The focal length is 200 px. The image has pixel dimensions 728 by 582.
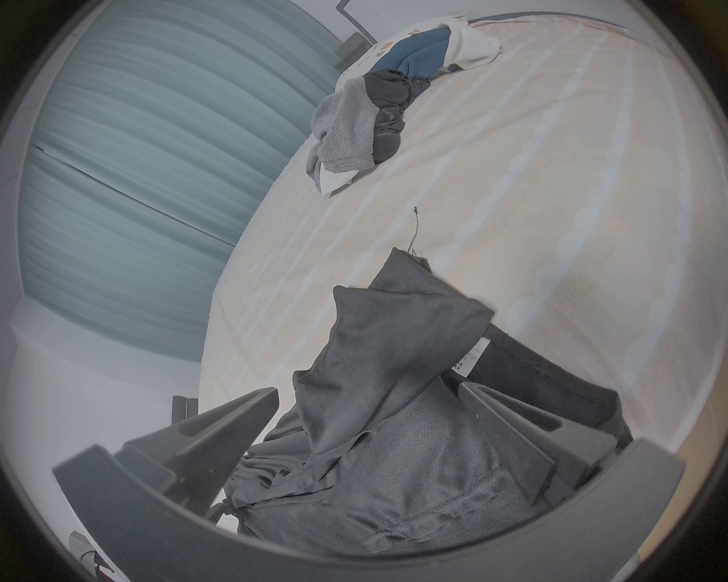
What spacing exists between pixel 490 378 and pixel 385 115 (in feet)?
1.370

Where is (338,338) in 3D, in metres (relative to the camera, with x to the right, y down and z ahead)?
(-0.026, 0.051, 0.207)

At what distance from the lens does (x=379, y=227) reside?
227 millimetres

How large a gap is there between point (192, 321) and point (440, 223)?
2.290 metres

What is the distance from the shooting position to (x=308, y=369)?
0.739 feet

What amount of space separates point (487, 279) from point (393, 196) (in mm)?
159

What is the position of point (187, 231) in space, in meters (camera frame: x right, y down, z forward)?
(-1.302, -0.438, 1.110)

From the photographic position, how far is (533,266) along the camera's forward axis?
0.360 feet

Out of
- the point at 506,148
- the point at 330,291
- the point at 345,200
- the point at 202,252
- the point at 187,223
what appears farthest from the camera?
the point at 202,252

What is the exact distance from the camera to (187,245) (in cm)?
116.7

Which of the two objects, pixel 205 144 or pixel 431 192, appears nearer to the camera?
pixel 431 192

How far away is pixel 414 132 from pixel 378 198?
138mm

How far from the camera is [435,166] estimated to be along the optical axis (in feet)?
0.654

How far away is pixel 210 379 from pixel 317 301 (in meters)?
0.699

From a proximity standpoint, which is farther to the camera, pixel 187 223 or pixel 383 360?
pixel 187 223

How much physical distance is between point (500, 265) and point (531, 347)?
0.062m

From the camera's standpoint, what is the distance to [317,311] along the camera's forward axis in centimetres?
25.3

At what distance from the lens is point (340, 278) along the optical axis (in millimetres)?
244

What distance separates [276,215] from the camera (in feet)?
1.984

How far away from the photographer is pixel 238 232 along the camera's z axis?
1.318m

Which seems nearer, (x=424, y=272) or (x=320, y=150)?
(x=424, y=272)

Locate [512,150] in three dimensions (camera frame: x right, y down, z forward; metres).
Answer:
(0.148, -0.139, 0.138)

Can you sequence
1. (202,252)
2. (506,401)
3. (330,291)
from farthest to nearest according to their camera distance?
(202,252) → (330,291) → (506,401)
